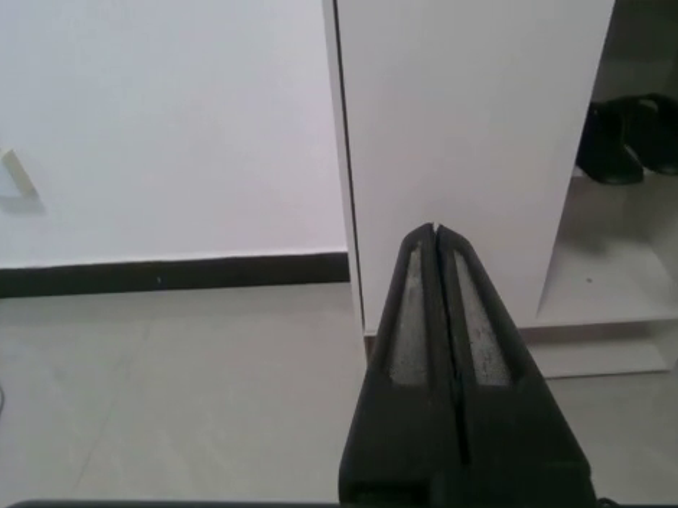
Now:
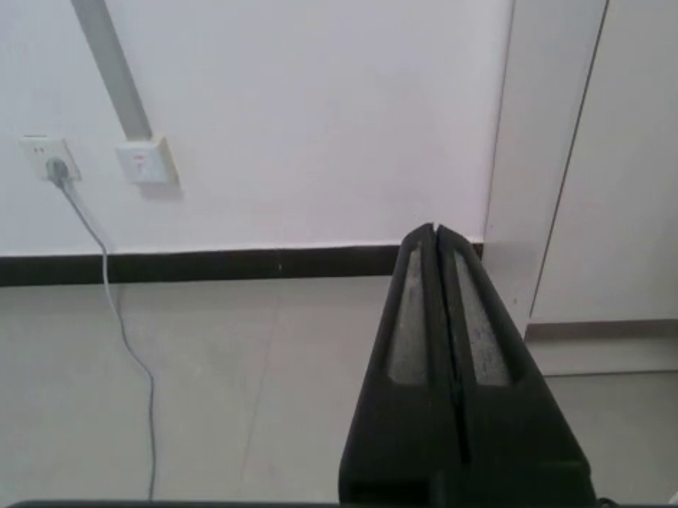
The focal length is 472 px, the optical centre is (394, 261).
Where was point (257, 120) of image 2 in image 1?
[102, 134]
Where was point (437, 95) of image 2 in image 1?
[280, 105]
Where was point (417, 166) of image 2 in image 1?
[274, 176]
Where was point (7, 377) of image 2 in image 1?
out of view
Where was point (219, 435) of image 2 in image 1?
[60, 450]
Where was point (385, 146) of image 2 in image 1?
[237, 157]
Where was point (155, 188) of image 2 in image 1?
[11, 202]
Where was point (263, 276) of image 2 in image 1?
[137, 289]
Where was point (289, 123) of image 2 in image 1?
[134, 136]
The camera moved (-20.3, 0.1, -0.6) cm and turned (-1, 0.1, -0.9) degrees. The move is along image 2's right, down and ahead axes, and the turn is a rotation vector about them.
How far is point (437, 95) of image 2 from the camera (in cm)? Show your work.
Match in image 1: (280, 105)
Lens distortion: small
Corrected for the turn = (280, 105) rotated by (1, -0.1, 0.9) degrees = (281, 94)
Shift in x = 281 - 437 = -156 px
Pixels from centre = 281 - 394 = -113 px
Depth = (focal length * move right - pixels from centre * move ahead) / shift = (472 * (-20.3) - (-113) * (-0.6)) / (-156) = (-9581.6 - 67.8) / (-156) = -9649.4 / (-156) = 61.9 cm
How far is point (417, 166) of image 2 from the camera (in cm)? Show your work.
Match in image 1: (274, 176)
Lens distortion: small
Corrected for the turn = (274, 176) rotated by (1, -0.1, 0.9) degrees = (274, 166)
Shift in x = 274 - 417 = -143 px
Pixels from centre = 274 - 394 = -120 px
Depth = (focal length * move right - pixels from centre * move ahead) / shift = (472 * (-20.3) - (-120) * (-0.6)) / (-143) = (-9581.6 - 72) / (-143) = -9653.6 / (-143) = 67.5 cm
